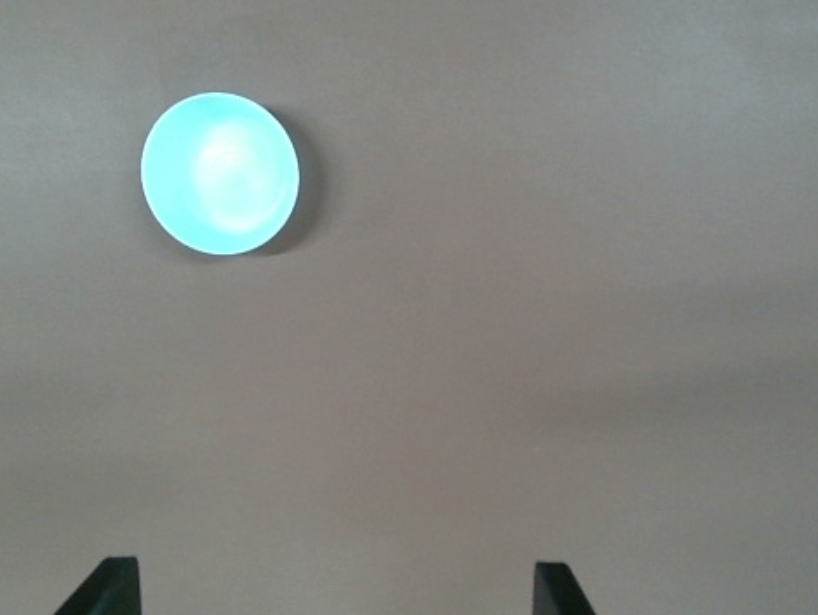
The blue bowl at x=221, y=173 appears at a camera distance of 54 cm.
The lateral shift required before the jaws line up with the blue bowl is 12 cm left.
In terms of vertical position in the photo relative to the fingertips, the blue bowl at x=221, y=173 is further up.
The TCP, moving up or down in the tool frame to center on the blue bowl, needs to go 14 cm up.
